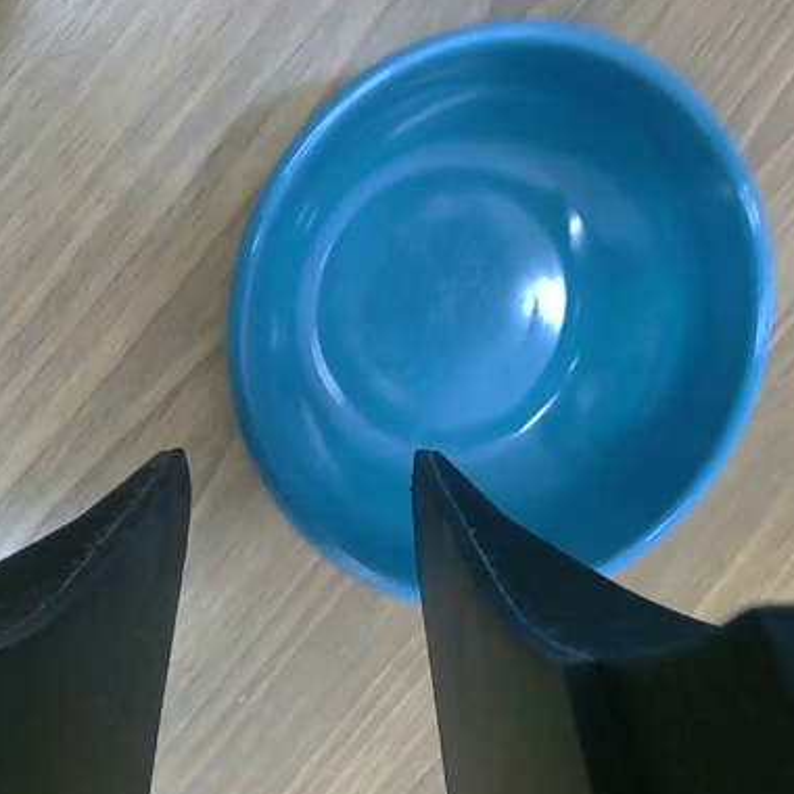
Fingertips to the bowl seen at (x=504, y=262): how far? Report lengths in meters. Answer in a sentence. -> The fingertips are 0.082 m from the bowl.
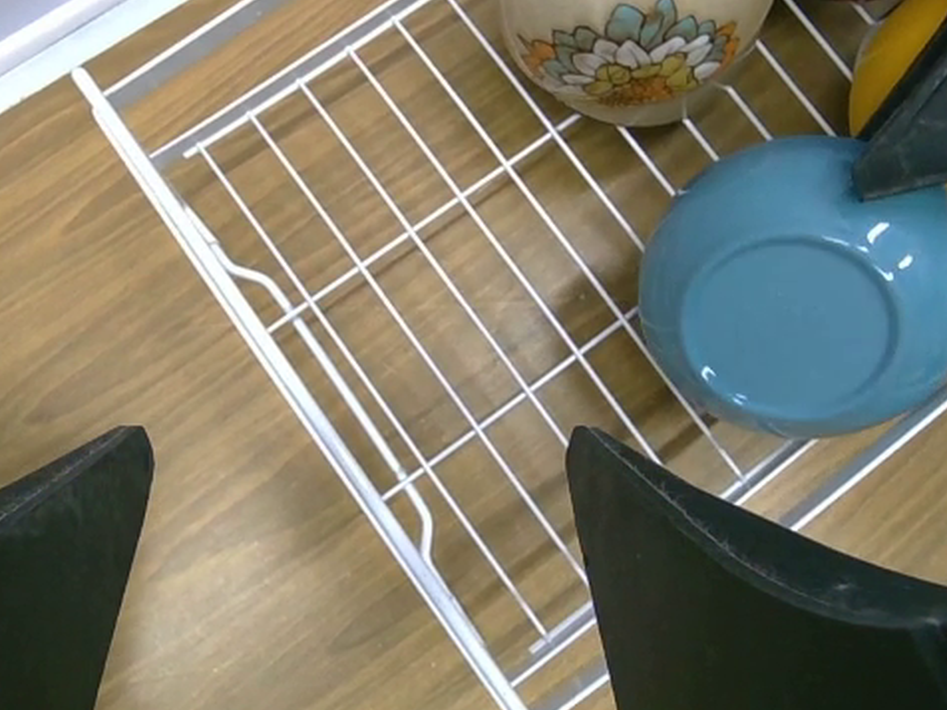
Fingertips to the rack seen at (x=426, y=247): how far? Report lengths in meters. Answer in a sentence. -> The fingertips are 0.245 m from the rack.
